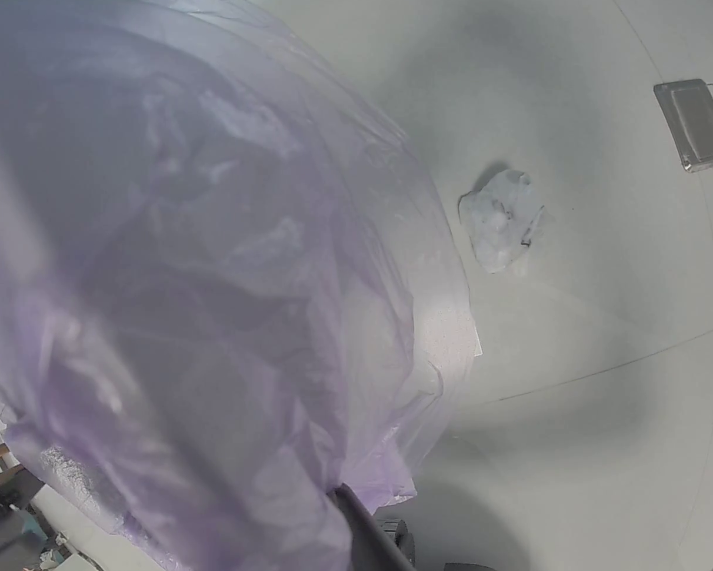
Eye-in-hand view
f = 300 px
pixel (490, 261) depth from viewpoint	13.3 inches.
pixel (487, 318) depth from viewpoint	14.8 inches.
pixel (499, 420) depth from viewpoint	15.3 inches.
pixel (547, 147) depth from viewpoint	13.2 inches.
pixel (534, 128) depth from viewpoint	13.2 inches.
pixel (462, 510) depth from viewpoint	16.5 inches.
